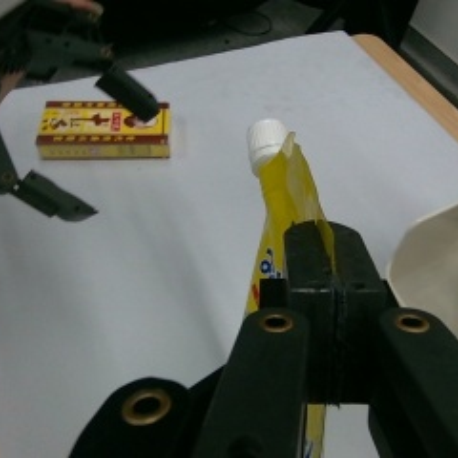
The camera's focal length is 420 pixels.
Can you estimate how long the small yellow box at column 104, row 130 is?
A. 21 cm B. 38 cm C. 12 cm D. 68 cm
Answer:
C
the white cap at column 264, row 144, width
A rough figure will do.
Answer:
2 cm
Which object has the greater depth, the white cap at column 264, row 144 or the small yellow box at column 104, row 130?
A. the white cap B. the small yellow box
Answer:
B
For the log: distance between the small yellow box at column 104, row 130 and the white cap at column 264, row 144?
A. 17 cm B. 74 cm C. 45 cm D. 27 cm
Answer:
D
